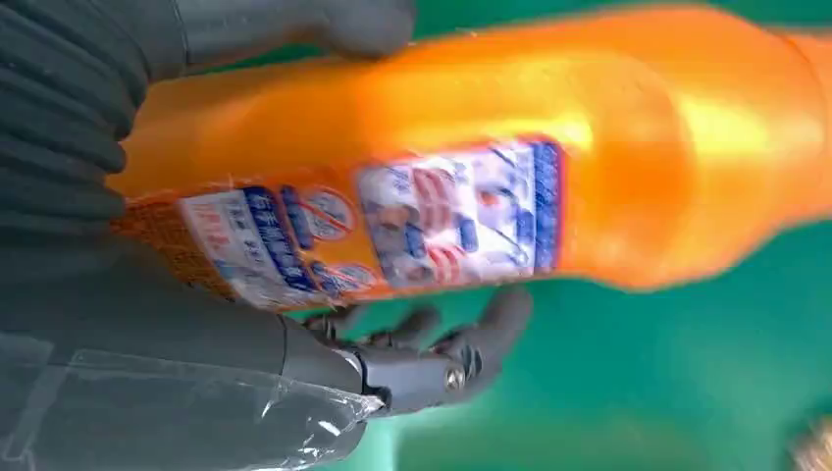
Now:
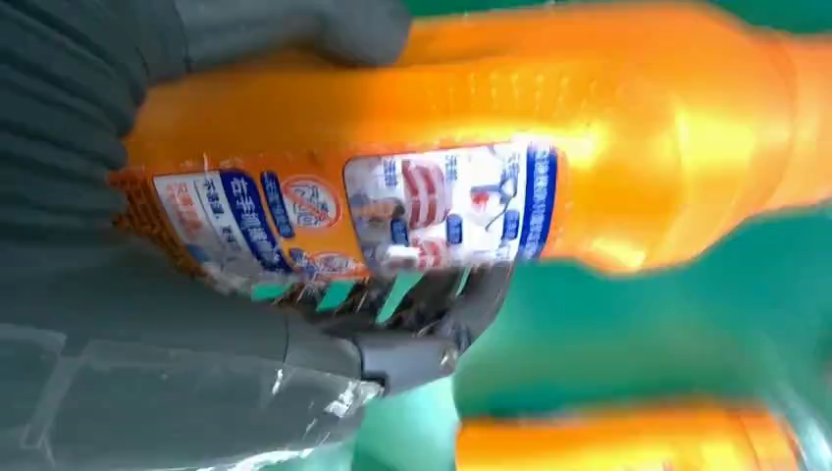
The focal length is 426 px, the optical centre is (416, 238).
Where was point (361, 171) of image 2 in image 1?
moved
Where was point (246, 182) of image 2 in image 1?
moved
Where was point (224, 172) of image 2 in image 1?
moved
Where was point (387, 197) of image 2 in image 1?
moved
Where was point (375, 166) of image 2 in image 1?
moved
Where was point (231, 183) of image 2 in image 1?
moved
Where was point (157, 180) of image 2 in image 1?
moved
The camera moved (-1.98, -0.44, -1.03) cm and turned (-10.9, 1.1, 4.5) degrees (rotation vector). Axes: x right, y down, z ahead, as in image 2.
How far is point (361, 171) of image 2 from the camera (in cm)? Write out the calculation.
Match in image 1: it moved, so can't triangulate
Estimated depth ≈ 9.7 cm
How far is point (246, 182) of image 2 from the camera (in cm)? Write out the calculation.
Match in image 1: it moved, so can't triangulate
Estimated depth ≈ 9.9 cm
